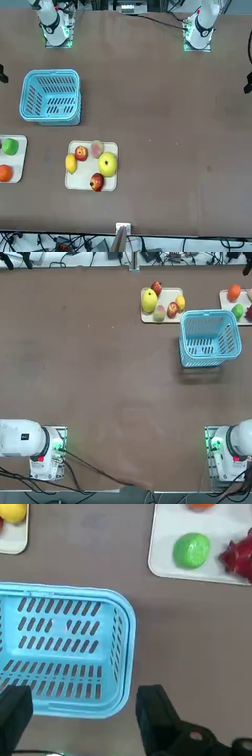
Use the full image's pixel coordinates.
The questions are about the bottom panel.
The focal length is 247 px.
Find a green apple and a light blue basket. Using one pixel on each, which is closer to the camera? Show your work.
Green apple: pixel (190, 549), depth ≈ 47.8 cm
Light blue basket: pixel (40, 648), depth ≈ 60.3 cm
Comparison: 47.8 < 60.3
Closer to the camera: green apple
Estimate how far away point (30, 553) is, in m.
0.552
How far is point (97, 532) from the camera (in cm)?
53.9
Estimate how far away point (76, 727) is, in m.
0.647
